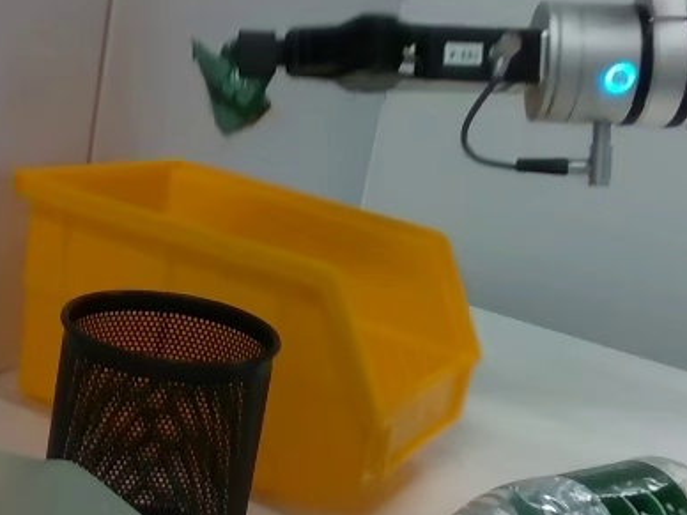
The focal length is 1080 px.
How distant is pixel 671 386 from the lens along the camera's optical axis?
2.663ft

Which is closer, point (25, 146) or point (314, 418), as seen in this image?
point (314, 418)

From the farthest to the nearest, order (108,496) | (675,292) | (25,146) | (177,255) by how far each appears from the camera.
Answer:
(675,292) → (25,146) → (177,255) → (108,496)

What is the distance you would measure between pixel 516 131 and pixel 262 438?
519 millimetres

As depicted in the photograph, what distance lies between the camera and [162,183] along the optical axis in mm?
637

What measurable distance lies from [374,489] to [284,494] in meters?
0.057

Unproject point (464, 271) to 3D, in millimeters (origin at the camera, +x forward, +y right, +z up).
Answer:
(980, 110, -13)

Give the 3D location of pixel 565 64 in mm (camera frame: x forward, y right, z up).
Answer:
(509, 104, 91)

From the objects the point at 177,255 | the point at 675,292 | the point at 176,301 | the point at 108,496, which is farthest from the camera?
the point at 675,292

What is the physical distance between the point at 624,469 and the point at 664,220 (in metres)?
0.500

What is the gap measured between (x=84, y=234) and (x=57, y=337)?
0.059 meters

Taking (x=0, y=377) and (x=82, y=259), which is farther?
(x=0, y=377)

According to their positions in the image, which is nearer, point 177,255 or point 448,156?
point 177,255

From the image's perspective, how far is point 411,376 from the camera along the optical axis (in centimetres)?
58.2

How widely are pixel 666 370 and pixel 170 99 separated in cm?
44.1

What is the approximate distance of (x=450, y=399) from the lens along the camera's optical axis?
566 millimetres

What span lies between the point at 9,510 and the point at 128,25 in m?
0.320

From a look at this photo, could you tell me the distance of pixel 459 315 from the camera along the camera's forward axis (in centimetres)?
58.4

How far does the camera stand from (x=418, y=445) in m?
0.531

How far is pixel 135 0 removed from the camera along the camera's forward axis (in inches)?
24.03

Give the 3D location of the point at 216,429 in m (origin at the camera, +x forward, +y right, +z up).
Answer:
(0.384, -0.045, -0.061)

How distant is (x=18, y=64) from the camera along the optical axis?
541 mm

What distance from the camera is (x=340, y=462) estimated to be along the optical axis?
18.97 inches
